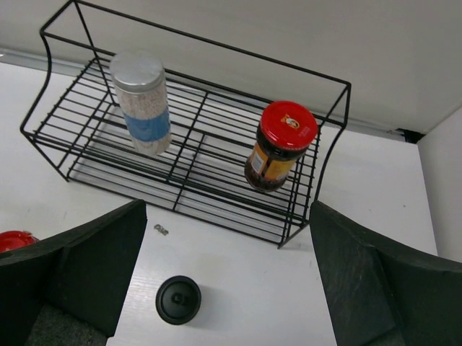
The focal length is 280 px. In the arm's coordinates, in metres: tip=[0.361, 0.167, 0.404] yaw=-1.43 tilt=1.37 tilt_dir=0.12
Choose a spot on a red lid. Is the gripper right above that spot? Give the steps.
Red lid: at (287, 124)
Going straight down, the gripper lands at: (212, 287)
Error right in the picture: about 0.073 m
Error up in the picture: about 0.146 m
Picture right, in the arm's axes = (cos(yaw), sin(yaw)) = (cos(-1.43), sin(-1.43)) = (0.140, -0.990)
Picture up, in the arm's axes = (-sin(yaw), cos(yaw)) = (0.990, 0.140)
Move = error right * picture right + error up * picture up = 0.073 * (0.140, -0.990) + 0.146 * (0.990, 0.140) = (0.155, -0.052) m
New position = tip + move = (0.361, 0.167) + (0.155, -0.052) = (0.516, 0.115) m
Length of the move = sqrt(0.155^2 + (-0.052)^2) = 0.163 m
Lined up (within 0.02 m)? 0.163 >= 0.02, so no
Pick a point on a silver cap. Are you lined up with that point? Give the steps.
Silver cap: at (137, 71)
Going straight down, the gripper lands at: (212, 287)
Error right in the picture: about -0.096 m
Error up in the picture: about 0.186 m
Picture right, in the arm's axes = (cos(yaw), sin(yaw)) = (cos(-1.43), sin(-1.43)) = (0.140, -0.990)
Picture up, in the arm's axes = (-sin(yaw), cos(yaw)) = (0.990, 0.140)
Move = error right * picture right + error up * picture up = -0.096 * (0.140, -0.990) + 0.186 * (0.990, 0.140) = (0.171, 0.121) m
New position = tip + move = (0.361, 0.167) + (0.171, 0.121) = (0.532, 0.288) m
Length of the move = sqrt(0.171^2 + 0.121^2) = 0.209 m
Lined up (within 0.02 m)? 0.209 >= 0.02, so no
